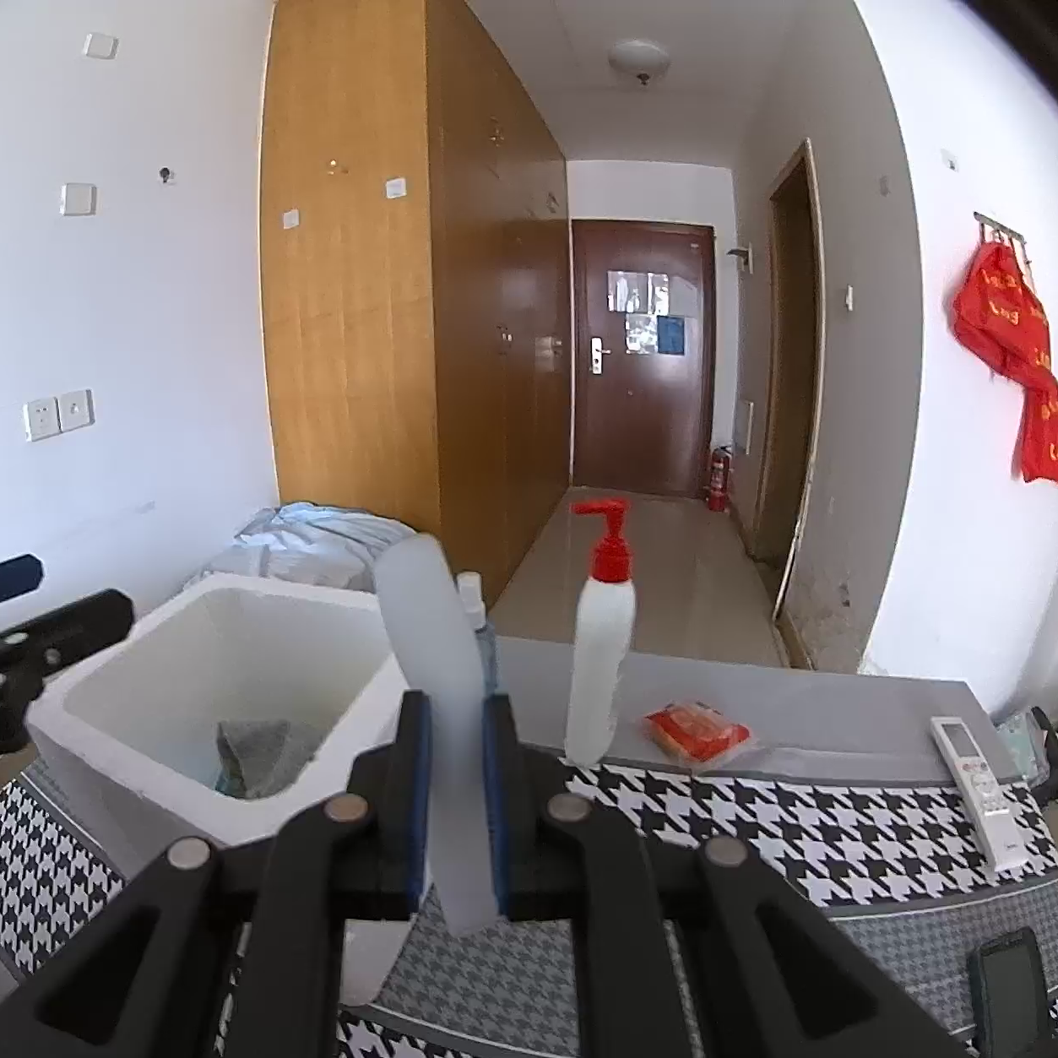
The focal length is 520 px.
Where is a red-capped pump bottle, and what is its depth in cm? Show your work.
Location: (603, 634)
Opposite edges: (574, 632), (633, 634)
Size in pixels = √((633 - 574)² + (634 - 632)²) = 59 px
True size ≈ 4.0 cm
Depth = focal length × true size / size in pixels = 520 × 4.0 / 59 = 35.3 cm
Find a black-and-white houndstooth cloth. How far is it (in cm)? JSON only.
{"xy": [776, 831], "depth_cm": 28.2}
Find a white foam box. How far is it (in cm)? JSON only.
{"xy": [141, 759], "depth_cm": 16.4}
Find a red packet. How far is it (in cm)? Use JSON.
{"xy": [698, 729], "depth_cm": 36.1}
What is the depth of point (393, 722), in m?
0.20
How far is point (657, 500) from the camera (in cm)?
346.9
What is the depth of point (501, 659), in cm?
50.9
